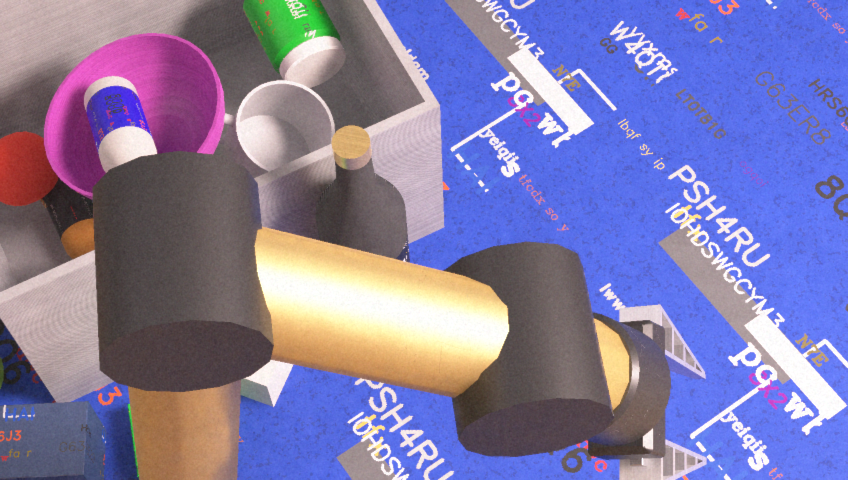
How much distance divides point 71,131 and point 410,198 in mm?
312

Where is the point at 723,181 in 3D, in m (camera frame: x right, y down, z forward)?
(0.294, -0.057, 1.492)

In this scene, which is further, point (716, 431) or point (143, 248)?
point (716, 431)

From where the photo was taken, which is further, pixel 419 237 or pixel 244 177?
pixel 419 237

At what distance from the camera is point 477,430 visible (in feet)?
2.581

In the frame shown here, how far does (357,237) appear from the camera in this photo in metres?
1.247

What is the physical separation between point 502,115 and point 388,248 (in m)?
0.317

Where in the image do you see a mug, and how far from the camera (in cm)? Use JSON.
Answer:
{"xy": [276, 127], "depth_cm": 146.7}

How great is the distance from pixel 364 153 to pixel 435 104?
0.136 m

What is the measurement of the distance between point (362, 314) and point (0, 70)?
0.809 m

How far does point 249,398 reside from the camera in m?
1.401

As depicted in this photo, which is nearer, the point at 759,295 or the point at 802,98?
the point at 759,295

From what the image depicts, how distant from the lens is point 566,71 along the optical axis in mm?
1556

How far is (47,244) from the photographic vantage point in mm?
1477

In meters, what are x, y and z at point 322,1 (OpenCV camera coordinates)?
(-0.100, -0.236, 1.502)

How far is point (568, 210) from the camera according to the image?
4.861 feet

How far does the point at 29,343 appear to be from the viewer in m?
1.281

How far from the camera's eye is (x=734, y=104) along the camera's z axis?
153.2 centimetres
